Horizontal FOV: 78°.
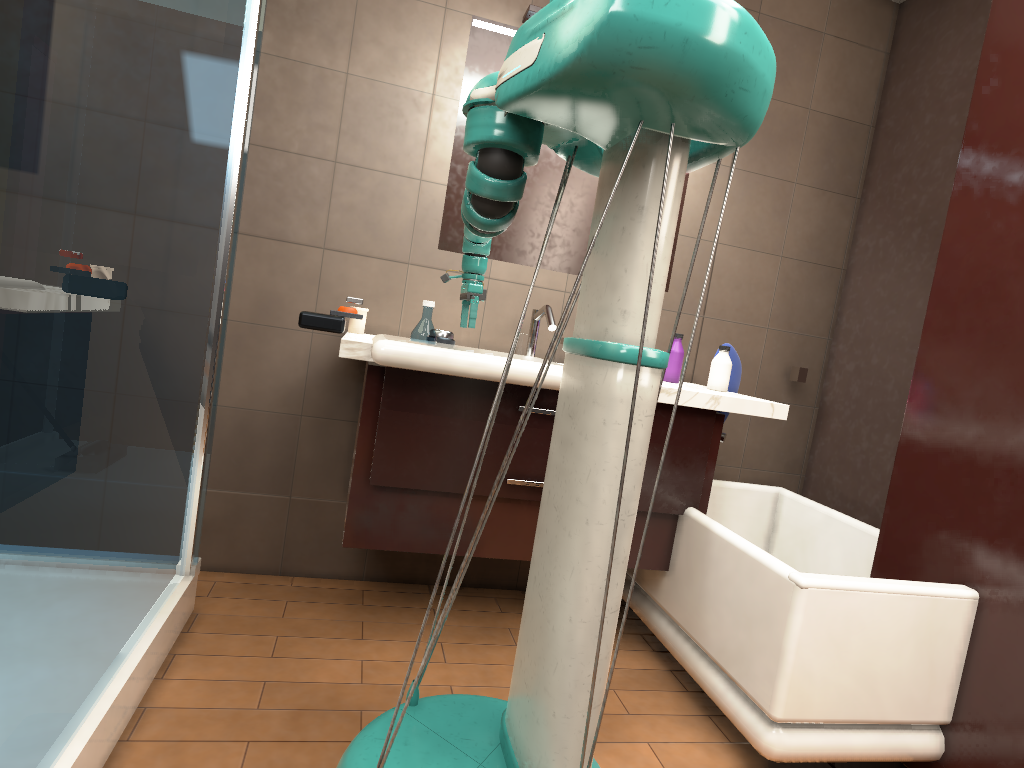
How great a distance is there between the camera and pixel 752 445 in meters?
2.707

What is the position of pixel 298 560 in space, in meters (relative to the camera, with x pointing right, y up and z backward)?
(-0.786, -0.650, -2.340)

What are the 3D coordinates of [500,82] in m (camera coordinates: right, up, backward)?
(-0.019, 0.490, -1.033)

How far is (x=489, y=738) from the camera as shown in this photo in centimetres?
128.5

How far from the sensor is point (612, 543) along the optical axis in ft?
3.284

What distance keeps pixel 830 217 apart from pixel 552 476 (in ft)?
6.942

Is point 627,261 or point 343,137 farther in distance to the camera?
point 343,137

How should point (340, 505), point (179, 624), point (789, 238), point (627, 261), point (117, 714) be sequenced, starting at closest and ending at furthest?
1. point (627, 261)
2. point (117, 714)
3. point (179, 624)
4. point (340, 505)
5. point (789, 238)

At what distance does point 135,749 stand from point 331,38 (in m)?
2.127

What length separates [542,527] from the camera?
48.06 inches

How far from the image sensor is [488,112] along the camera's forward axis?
1.185 metres

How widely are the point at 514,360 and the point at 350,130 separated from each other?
3.639ft

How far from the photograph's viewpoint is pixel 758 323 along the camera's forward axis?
8.682 ft

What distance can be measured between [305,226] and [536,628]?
1633mm

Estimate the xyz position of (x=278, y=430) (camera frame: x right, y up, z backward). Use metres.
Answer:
(-0.835, -0.166, -2.272)

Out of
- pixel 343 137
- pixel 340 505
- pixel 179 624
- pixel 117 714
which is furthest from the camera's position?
pixel 340 505

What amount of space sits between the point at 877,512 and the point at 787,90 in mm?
1691

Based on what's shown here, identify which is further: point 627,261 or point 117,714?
point 117,714

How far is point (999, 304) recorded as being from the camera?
1.676 meters

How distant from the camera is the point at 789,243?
2636 mm

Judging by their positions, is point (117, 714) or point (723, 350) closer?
point (117, 714)

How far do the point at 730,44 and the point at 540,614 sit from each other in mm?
960

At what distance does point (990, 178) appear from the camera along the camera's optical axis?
5.743ft
